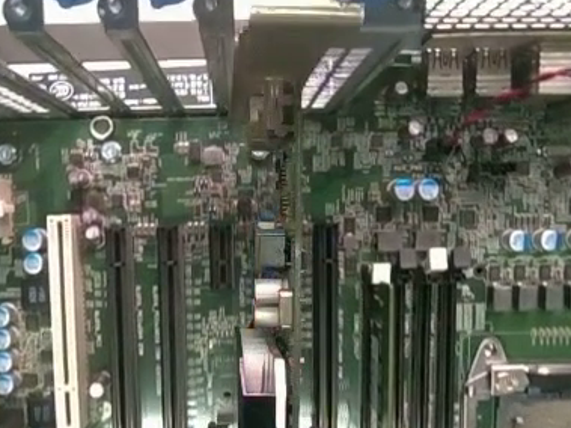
1. Which one is more in the foreground, the green motherboard at x=360, y=201 or the point at x=2, y=53?
The point at x=2, y=53 is the nearer one.
2. How far is the point at x=558, y=193 from me, looking through this camera (inches)?
Estimated at 9.7 inches.
3. What's the distance to the point at x=503, y=59 from the camera position (inches)?
It's about 8.9 inches away.
4. How far does the camera sit from the point at x=11, y=180 (inches)?
9.0 inches.
5. checking depth order, the point at x=315, y=36 or the point at x=363, y=253 nearer the camera?
The point at x=315, y=36 is closer to the camera.
6. Please give distance of the green motherboard at x=360, y=201 from the point at x=558, y=193. Answer in inches.
About 3.1 inches, straight-line.
7. Estimate how far from the lens the point at x=273, y=33 is. Answer in inches.
I'd estimate 5.2 inches.
8. Tell me the distance between the point at x=2, y=53 and the point at x=363, y=253. Answer in inches.
About 5.9 inches.
